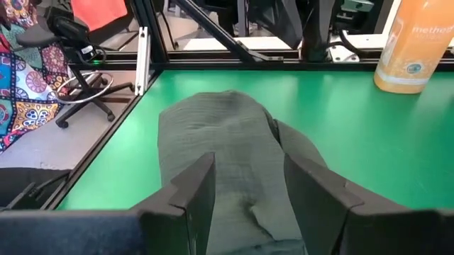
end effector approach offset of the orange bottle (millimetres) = 268
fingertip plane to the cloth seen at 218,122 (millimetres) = 175
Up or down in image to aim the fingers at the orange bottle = up
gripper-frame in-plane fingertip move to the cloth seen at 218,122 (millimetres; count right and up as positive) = [-20, -42]
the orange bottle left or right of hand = right
